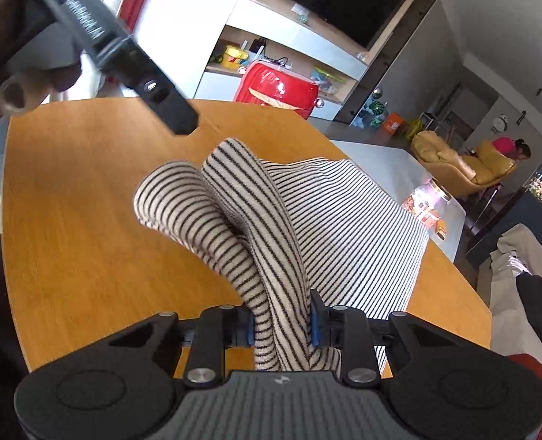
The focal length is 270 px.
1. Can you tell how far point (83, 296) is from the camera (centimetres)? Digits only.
13.4
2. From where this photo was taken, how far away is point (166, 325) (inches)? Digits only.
3.1
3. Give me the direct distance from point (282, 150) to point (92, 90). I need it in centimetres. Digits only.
123.0
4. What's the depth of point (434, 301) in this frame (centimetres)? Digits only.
29.9
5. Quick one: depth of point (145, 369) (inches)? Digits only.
2.1
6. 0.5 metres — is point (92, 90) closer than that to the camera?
No
